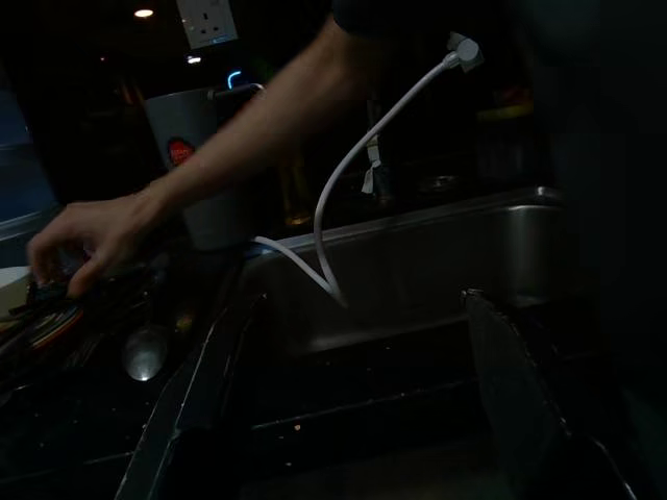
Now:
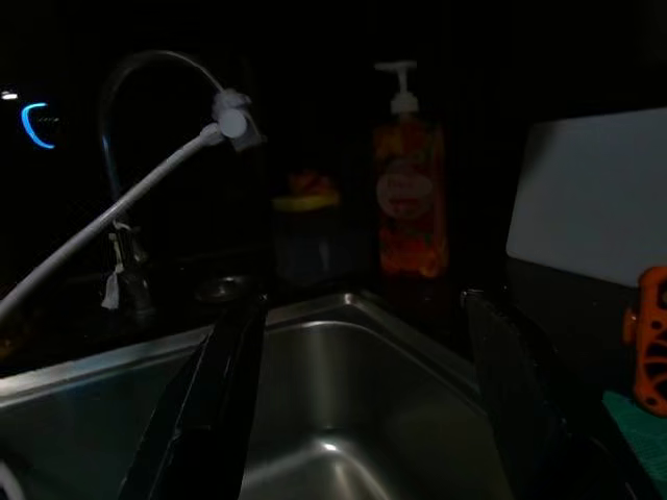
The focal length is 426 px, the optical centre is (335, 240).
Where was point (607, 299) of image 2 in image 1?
out of view
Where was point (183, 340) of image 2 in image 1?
[417, 215]
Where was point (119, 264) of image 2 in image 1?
[376, 161]
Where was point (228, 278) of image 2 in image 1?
[441, 177]
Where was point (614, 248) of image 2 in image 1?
out of view
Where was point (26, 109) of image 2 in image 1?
hidden
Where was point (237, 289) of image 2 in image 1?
[449, 183]
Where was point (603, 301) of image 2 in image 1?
out of view
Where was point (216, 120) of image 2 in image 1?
[454, 49]
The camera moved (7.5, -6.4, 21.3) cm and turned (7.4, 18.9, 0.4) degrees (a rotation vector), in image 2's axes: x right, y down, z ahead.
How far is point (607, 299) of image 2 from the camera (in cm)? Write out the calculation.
Match in image 1: out of view, so can't triangulate
Depth by eye ≈ 42.6 cm
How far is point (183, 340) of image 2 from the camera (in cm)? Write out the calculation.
Match in image 1: (417, 215)
Lens distortion: small
With the camera's turn undone = (417, 215) rotated by (-7.4, -18.9, -0.4) degrees = (275, 271)
Shift in x = 275 − 183 = 92 px
Pixels from centre = 275 − 335 = -60 px
Depth = (focal length × move right − pixels from centre × move ahead) ÷ shift = (426 × 7.5 − (-60) × 21.3) ÷ 92 = (3195 − (-1278)) ÷ 92 = 4473 ÷ 92 = 48.6 cm
